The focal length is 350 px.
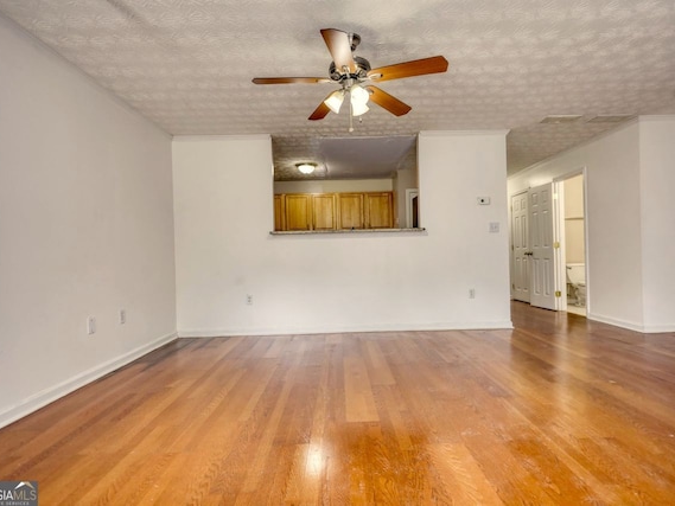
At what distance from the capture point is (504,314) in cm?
417

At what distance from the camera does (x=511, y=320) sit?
4585 millimetres

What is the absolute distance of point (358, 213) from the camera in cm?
685

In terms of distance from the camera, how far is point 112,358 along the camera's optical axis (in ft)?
9.67

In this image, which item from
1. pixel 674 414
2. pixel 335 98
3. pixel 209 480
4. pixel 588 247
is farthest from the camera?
pixel 588 247

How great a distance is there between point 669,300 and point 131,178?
575 centimetres

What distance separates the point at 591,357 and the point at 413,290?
72.0 inches

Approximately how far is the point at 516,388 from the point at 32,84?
367 centimetres

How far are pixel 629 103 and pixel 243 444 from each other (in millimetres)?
4485

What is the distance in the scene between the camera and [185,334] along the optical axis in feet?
13.7

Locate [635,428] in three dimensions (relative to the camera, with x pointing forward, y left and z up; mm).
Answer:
(1703, -1464, -862)

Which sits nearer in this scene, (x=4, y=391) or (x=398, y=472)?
(x=398, y=472)

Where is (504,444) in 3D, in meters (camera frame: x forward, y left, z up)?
(1.59, -0.76, -0.87)

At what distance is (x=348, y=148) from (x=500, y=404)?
377cm

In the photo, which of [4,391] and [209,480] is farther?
[4,391]

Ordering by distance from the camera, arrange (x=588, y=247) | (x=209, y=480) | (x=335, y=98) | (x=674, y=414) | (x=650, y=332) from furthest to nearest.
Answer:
(x=588, y=247) > (x=650, y=332) > (x=335, y=98) > (x=674, y=414) > (x=209, y=480)

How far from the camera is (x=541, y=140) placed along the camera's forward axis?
4.62 m

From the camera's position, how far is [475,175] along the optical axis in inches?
165

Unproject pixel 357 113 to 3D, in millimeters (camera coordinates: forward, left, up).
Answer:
(2486, -145, 992)

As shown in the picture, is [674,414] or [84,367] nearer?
[674,414]

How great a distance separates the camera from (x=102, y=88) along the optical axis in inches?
116

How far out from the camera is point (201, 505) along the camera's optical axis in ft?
4.11

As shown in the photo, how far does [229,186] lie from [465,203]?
2829 millimetres
